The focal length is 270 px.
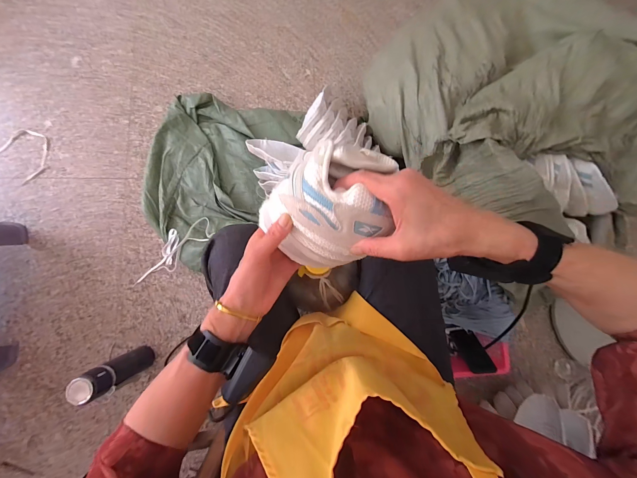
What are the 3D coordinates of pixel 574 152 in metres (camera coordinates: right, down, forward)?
(0.642, -0.216, 0.672)

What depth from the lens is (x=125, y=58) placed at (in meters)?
0.905

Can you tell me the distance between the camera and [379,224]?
277mm

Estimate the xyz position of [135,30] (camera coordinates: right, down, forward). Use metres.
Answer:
(-0.632, -0.719, 0.925)

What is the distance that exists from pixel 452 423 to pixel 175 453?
0.947 feet

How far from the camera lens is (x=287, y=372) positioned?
15.00 inches

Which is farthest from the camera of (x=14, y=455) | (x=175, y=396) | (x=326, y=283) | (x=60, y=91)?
(x=60, y=91)

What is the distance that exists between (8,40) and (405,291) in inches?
56.96

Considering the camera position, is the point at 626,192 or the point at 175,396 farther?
the point at 626,192

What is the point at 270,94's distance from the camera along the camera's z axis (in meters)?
0.931

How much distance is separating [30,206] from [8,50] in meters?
0.546

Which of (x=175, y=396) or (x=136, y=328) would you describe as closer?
(x=175, y=396)

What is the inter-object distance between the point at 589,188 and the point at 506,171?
321mm

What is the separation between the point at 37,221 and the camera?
0.793 m

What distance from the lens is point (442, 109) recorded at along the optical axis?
694 mm

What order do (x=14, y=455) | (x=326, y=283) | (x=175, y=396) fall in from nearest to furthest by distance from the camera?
(x=175, y=396), (x=326, y=283), (x=14, y=455)

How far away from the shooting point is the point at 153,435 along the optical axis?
26.9 centimetres

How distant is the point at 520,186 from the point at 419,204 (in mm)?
494

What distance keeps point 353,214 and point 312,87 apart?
0.861 meters

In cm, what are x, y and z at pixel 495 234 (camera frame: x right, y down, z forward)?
(15.4, -0.4, 23.2)

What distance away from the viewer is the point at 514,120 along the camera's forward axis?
61.9 cm

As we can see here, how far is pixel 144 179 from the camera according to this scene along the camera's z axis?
0.834 metres

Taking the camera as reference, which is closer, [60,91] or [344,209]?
[344,209]
